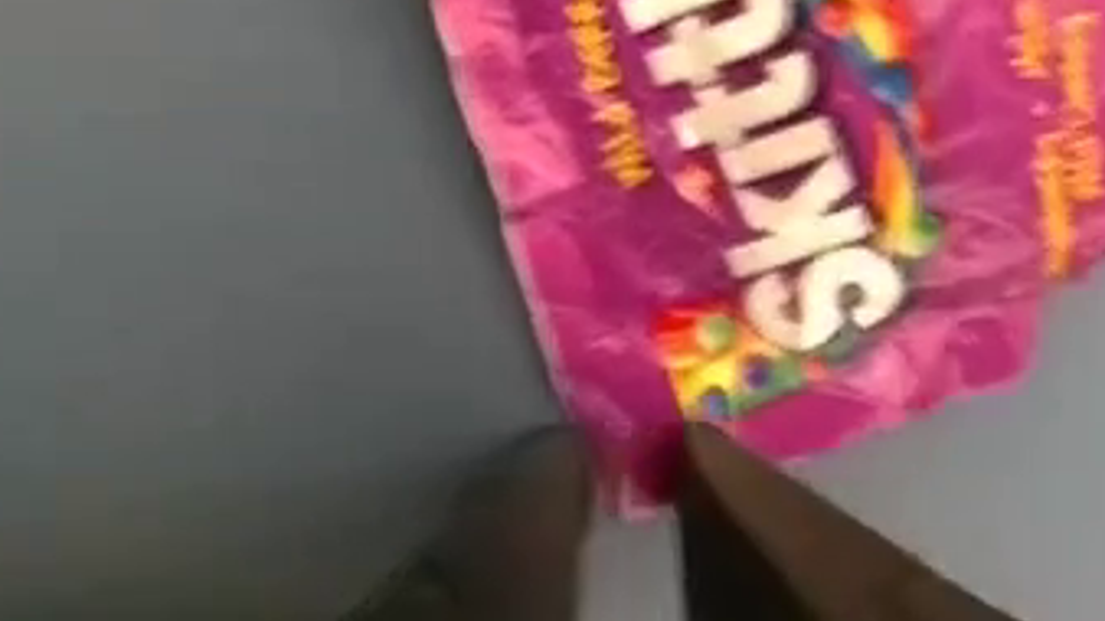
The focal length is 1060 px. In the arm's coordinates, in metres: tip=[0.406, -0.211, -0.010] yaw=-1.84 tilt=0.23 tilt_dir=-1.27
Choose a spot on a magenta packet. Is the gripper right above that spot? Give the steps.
Magenta packet: pixel (632, 449)
Where the gripper would land: (638, 461)
Gap right in the picture: about -0.004 m
Gap up in the picture: about 0.005 m
Picture right, in the arm's axes = (cos(yaw), sin(yaw)) = (cos(-1.84), sin(-1.84)) = (-0.266, -0.964)
Picture up, in the arm's axes = (-sin(yaw), cos(yaw)) = (0.964, -0.266)
Move = gap right * picture right + gap up * picture up = -0.004 * (-0.266, -0.964) + 0.005 * (0.964, -0.266) = (0.006, 0.003) m
New position = tip + move = (0.406, -0.211) + (0.006, 0.003) = (0.412, -0.208) m
Distance to move = sqrt(0.006^2 + 0.003^2) = 0.007 m
Lined up (within 0.02 m)? 0.007 < 0.02, so yes
